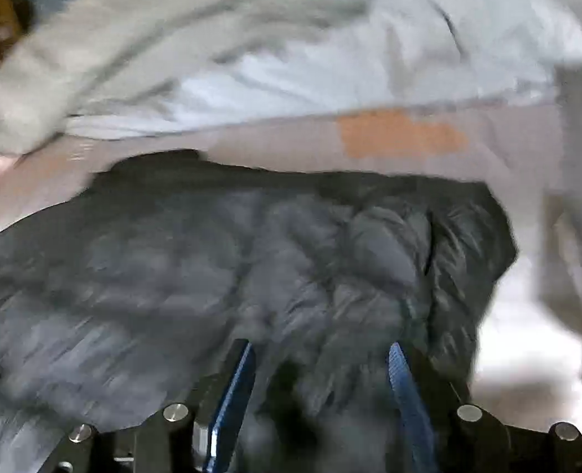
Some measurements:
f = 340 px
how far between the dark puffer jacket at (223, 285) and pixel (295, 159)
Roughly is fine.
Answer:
That's roughly 7 in.
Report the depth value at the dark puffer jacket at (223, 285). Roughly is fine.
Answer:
I'd say 7 in.
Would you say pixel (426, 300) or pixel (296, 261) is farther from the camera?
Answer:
Pixel (296, 261) is the more distant one.
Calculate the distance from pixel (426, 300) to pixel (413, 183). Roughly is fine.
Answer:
Close to 3 in.
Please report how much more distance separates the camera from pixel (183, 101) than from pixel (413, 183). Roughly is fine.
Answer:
Around 9 in, I think.
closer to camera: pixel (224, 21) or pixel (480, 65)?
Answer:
Pixel (480, 65), by the look of it.
